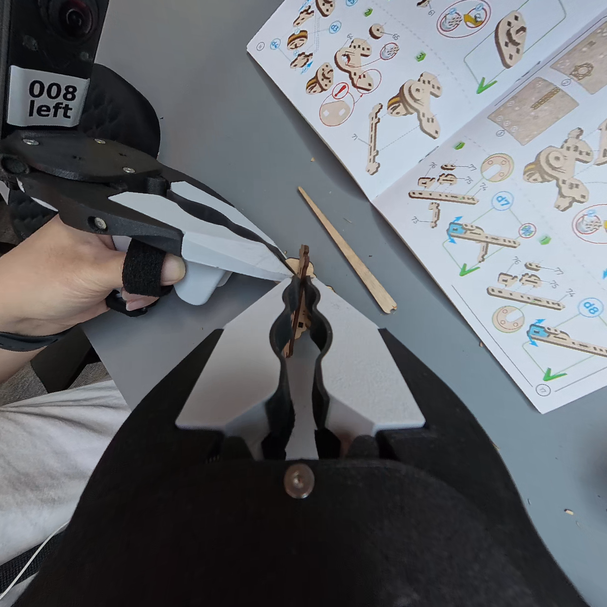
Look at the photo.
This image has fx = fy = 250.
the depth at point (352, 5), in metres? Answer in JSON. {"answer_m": 0.160}
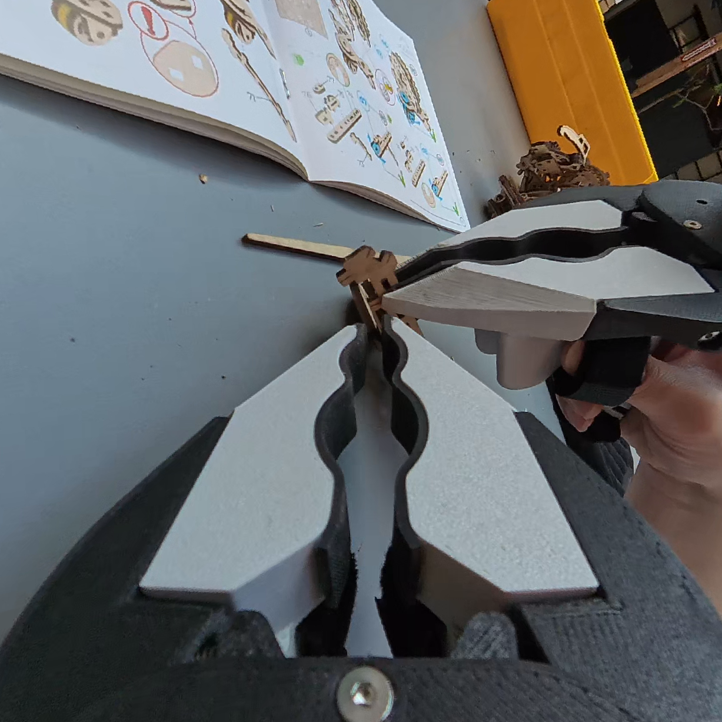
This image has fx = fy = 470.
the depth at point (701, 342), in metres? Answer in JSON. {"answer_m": 0.144}
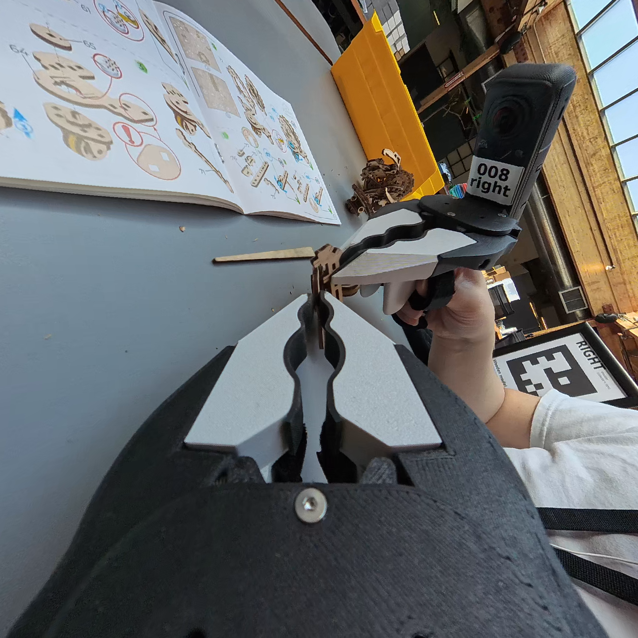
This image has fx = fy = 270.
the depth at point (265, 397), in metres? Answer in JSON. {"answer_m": 0.076}
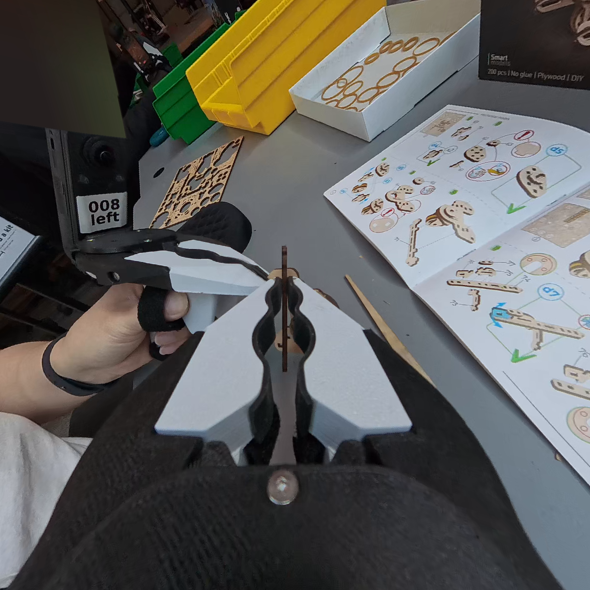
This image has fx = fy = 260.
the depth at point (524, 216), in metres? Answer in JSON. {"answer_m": 0.177}
